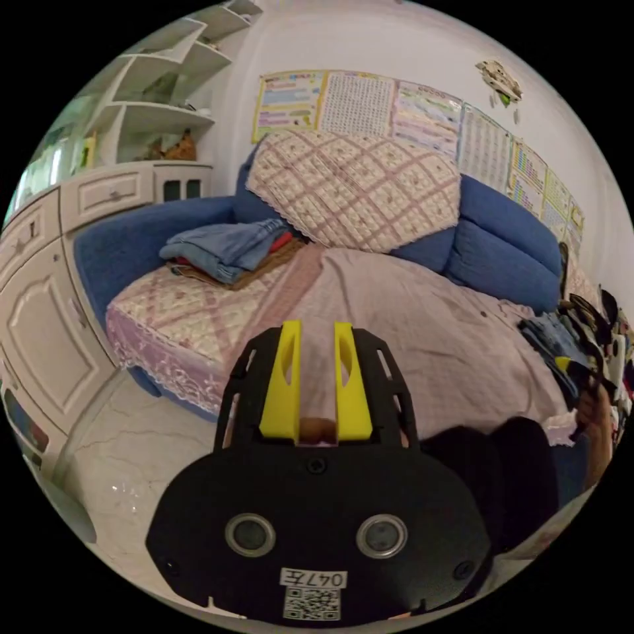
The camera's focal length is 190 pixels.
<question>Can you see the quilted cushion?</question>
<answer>Yes</answer>
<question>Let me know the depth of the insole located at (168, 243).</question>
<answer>Not in this picture</answer>
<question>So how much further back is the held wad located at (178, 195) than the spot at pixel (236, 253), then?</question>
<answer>Not visible</answer>
